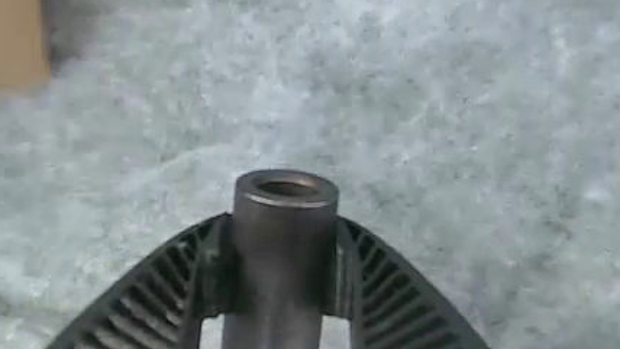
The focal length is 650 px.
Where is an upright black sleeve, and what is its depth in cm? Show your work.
Pixel: (278, 275)
Endpoints: (239, 274), (328, 281)
Size in pixels = √((328 − 239)² + (281 − 274)²) = 89 px
Real size ≈ 1.7 cm
Depth = focal length × real size / size in pixels = 650 × 1.7 / 89 = 12.4 cm
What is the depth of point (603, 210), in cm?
15.0
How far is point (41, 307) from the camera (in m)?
0.155
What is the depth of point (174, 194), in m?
0.154
